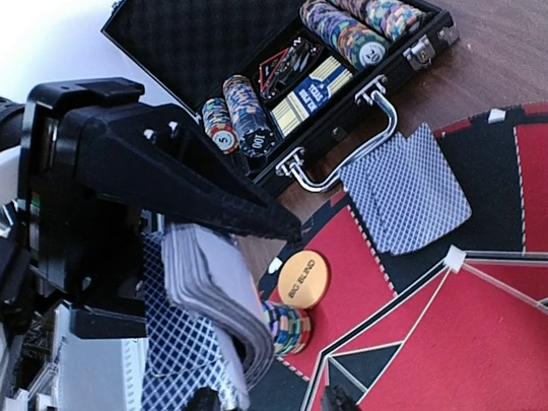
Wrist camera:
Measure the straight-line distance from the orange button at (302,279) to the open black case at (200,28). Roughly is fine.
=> Looks like 37 centimetres.
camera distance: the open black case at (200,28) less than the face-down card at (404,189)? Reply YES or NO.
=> NO
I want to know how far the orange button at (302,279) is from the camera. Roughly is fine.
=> The camera is 27 centimetres from the orange button at (302,279).
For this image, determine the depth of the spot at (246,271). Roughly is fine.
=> Depth: 10 centimetres.
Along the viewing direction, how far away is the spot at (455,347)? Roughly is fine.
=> Maybe 17 centimetres.
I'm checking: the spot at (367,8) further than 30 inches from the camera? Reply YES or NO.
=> NO
